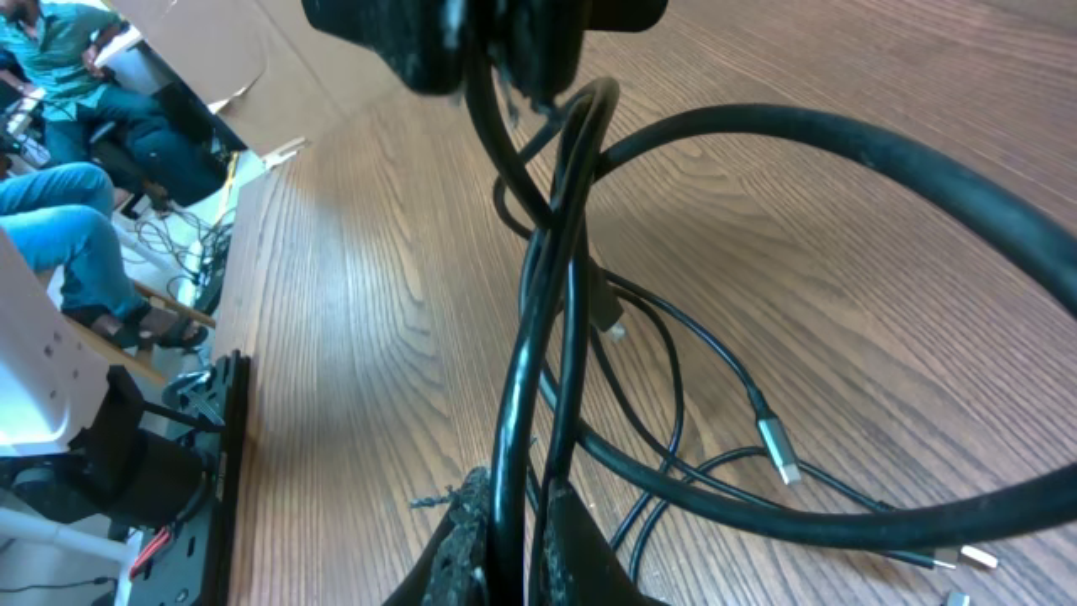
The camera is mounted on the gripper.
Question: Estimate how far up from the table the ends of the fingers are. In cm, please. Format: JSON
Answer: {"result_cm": 24}

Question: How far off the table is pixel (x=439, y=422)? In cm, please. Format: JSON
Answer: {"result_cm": 0}

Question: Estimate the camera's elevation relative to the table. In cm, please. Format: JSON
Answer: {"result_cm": 33}

